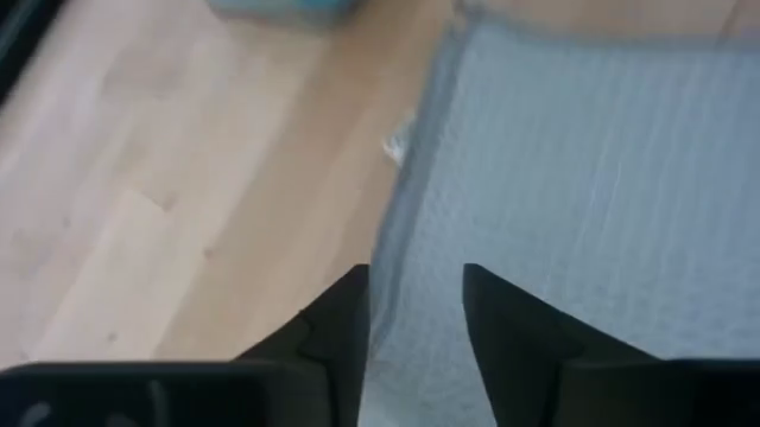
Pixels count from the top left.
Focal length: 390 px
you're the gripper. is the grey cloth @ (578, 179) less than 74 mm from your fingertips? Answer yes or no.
no
